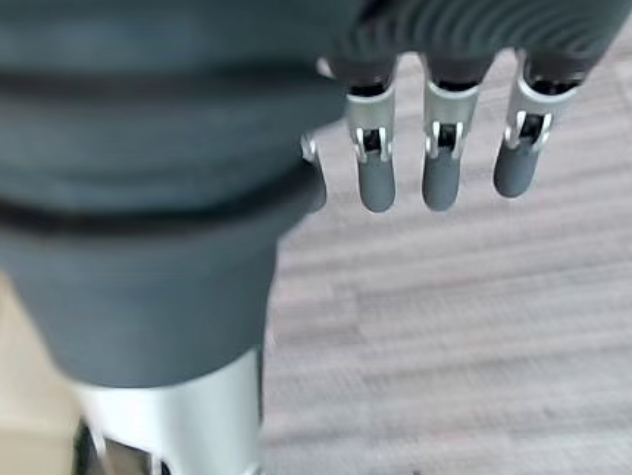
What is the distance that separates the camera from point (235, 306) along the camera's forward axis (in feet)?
0.212

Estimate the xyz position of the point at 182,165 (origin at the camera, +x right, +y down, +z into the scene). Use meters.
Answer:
(-0.014, -0.007, 0.051)

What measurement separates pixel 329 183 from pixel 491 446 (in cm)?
47.2

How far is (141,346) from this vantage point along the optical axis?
6.1 centimetres

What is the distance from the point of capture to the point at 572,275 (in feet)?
1.988

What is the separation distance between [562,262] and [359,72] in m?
0.593

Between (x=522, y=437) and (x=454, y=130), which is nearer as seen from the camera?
(x=454, y=130)

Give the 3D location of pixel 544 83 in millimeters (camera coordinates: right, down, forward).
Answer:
(57, -38, 118)

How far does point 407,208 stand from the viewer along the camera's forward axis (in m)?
0.726

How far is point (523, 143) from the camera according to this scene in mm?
156

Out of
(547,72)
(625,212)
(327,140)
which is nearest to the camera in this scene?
(547,72)

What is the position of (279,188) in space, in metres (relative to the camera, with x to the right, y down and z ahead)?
(-0.005, -0.006, 0.063)

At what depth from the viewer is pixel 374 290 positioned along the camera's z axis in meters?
0.674

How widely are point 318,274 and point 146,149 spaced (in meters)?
0.667

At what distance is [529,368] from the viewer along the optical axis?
0.564 metres

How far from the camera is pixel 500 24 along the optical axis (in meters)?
0.073

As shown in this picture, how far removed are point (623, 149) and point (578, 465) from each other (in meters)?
0.458

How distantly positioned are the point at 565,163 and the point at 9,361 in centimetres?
78.2

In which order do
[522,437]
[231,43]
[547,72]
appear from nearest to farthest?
1. [231,43]
2. [547,72]
3. [522,437]

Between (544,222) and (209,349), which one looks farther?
(544,222)

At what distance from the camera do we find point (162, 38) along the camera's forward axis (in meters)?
0.046

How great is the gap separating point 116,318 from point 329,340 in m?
0.615

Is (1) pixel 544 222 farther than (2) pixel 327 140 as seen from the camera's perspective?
No
